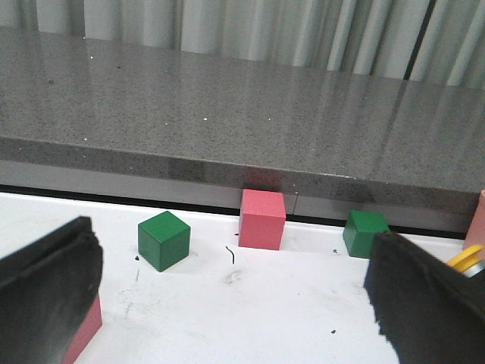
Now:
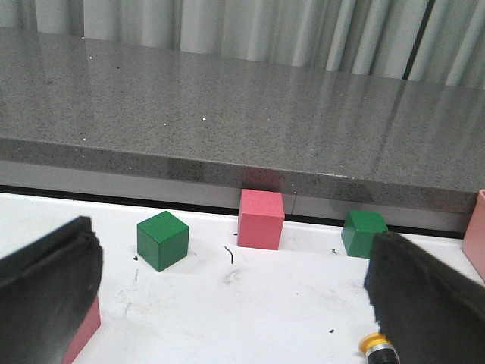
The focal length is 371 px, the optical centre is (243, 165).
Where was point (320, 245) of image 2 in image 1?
[322, 245]
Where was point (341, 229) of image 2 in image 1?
[342, 229]
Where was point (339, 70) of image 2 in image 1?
[340, 71]
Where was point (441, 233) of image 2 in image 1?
[442, 233]
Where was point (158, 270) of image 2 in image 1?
[159, 270]
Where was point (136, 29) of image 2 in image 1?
[137, 29]
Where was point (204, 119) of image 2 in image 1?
[205, 119]
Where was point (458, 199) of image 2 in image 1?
[460, 200]
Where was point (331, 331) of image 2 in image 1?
[333, 331]
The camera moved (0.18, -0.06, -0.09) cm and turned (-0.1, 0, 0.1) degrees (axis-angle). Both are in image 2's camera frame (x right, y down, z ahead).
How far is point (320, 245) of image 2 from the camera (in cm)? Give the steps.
Match in image 1: (322, 245)
Lens distortion: small
Corrected for the turn = (322, 245) rotated by (0.1, 0, -0.1) degrees = (322, 244)
Shift in x = 322 - 320 = 2 px, too small to triangulate
Depth ~ 55.4 cm
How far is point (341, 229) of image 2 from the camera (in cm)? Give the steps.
Match in image 1: (342, 229)
Lens distortion: small
Corrected for the turn = (342, 229) rotated by (0.1, 0, -0.1) degrees = (342, 228)
Shift in x = 342 - 341 = 1 px, too small to triangulate
Depth ~ 59.3 cm
